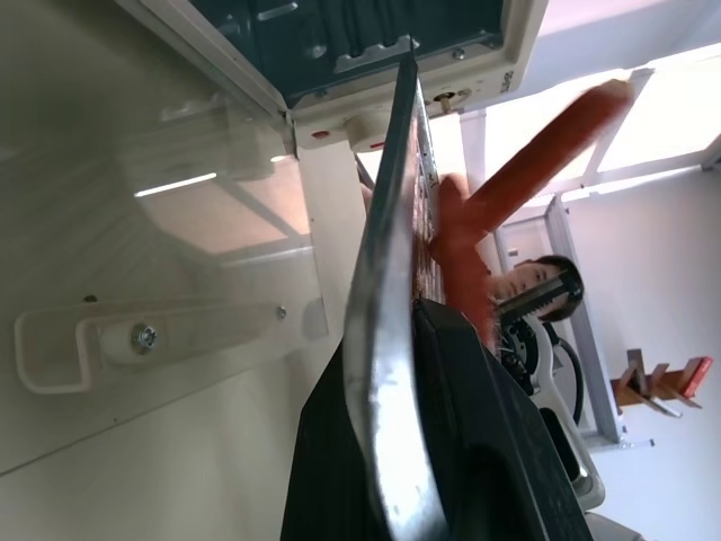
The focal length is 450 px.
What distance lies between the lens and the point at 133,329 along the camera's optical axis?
0.171 m

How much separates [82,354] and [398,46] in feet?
0.768

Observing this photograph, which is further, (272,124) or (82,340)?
(272,124)

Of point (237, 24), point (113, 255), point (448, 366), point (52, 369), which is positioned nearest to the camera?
point (448, 366)

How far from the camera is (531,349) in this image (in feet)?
0.735

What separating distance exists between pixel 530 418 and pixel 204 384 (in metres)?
0.177

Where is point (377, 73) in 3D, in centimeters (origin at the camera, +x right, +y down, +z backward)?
(1.1, -12.3, -27.5)

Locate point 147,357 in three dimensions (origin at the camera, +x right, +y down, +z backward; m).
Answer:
(-0.085, 0.034, -0.175)

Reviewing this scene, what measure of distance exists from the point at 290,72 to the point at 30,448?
0.238 metres

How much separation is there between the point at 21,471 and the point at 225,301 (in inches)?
5.01

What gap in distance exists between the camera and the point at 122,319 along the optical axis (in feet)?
0.546

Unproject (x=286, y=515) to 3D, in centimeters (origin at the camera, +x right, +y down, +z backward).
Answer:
(-1.0, 3.3, -6.0)

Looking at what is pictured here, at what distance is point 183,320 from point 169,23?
0.126 m

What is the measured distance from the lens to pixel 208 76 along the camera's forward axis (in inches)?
8.90

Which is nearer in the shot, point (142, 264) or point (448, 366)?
point (448, 366)

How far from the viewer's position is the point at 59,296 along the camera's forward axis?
0.465 feet

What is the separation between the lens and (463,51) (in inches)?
10.48

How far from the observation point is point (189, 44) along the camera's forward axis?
0.196m

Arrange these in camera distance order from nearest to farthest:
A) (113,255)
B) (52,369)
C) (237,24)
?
(52,369), (113,255), (237,24)

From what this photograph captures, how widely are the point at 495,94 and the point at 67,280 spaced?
0.284 meters

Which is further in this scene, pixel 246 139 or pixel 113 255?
pixel 246 139

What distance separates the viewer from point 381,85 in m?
0.282

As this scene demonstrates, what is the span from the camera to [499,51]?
10.47 inches
